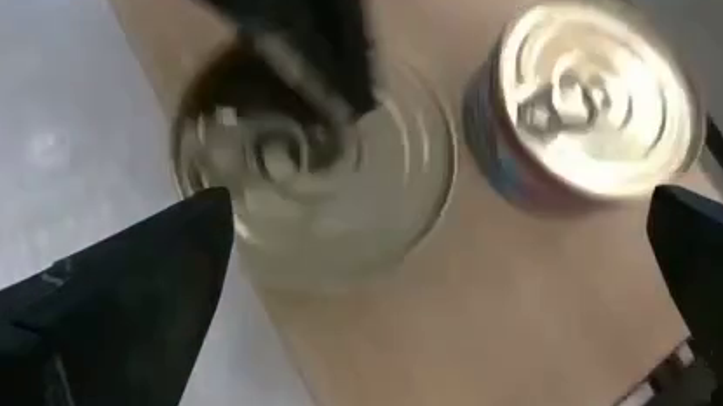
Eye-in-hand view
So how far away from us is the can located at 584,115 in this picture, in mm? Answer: 205 millimeters
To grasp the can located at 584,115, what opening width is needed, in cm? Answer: 8.6 centimeters
